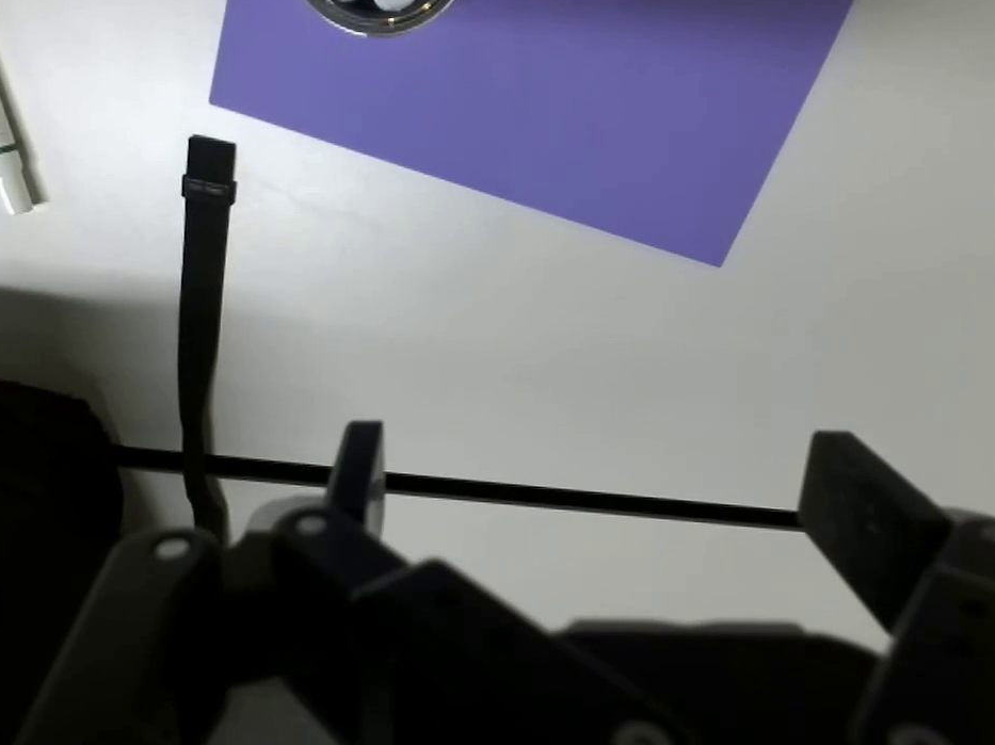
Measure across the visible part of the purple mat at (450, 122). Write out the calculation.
True span ≈ 31.0 cm
Edge pixels: (265, 122), (793, 122)
Span in the image = 793 − 265 = 528 px
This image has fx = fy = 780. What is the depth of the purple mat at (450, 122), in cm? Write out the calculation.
Distance = focal length × true span / span in the image = 780 × 31.0 / 528 = 45.8 cm
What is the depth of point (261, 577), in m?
0.112
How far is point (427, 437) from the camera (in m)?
0.552
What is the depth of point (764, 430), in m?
0.561
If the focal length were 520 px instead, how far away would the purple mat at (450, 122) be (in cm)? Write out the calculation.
Distance = focal length × true span / span in the image = 520 × 31.0 / 528 = 30.5 cm
